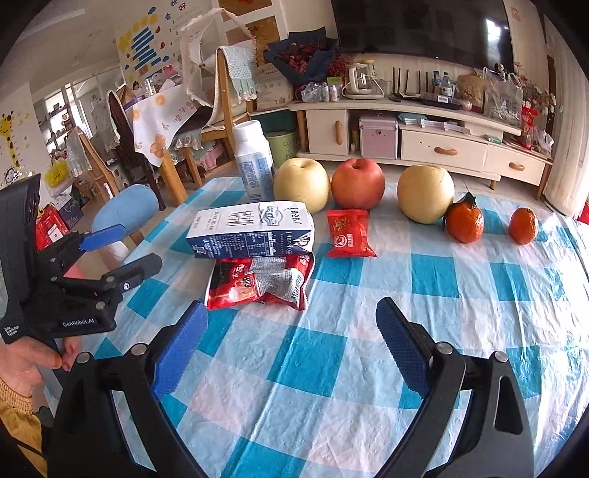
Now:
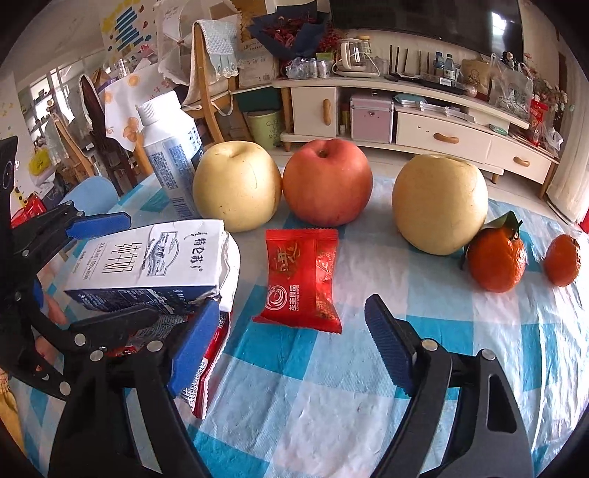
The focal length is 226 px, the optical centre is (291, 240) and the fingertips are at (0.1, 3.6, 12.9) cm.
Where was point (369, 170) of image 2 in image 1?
[383, 177]
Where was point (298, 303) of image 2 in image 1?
[353, 242]
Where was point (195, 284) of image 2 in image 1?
[300, 228]
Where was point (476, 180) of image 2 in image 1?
[443, 175]
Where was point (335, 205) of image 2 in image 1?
[365, 197]
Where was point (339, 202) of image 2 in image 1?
[367, 195]
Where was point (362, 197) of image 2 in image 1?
[380, 192]
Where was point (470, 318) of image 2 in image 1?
[451, 255]
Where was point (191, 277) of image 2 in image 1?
[296, 226]
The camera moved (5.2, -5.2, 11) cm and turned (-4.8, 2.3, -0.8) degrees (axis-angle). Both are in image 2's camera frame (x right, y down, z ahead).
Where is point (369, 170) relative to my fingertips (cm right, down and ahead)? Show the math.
Match in image 1: (383, 177)
Lens distortion: too large to triangulate
Estimated depth ~ 16.5 cm
Right of the camera ~ 6.2 cm
Down from the camera ~ -5.5 cm
Offset = (right, down, depth) - fingertips = (6.2, -5.5, 16.5) - (0.1, 3.6, 12.9) = (6.1, -9.1, 3.6) cm
Between the fingers? no
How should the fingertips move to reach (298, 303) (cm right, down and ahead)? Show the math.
Match in image 1: (353, 242)
Lens distortion: small
With the camera's turn undone = (353, 242) rotated by (4.8, -2.3, 0.8) degrees = (344, 224)
Shift in y = 224 - 303 = -79 px
Pixels from centre = 224 - 240 = -16 px
Depth = (focal length * move down - pixels from centre * move ahead) / shift = (226 * (-5.2) - (-16) * 11) / (-79) = (-1175.2 - (-176)) / (-79) = -999.2 / (-79) = 12.6 cm
Right of the camera ~ 0.4 cm
Down from the camera ~ 3.7 cm
Offset = (right, down, depth) - fingertips = (0.4, 3.7, 12.6) - (0.1, 3.6, 12.9) = (0.3, 0.1, -0.3) cm
Between the fingers? yes
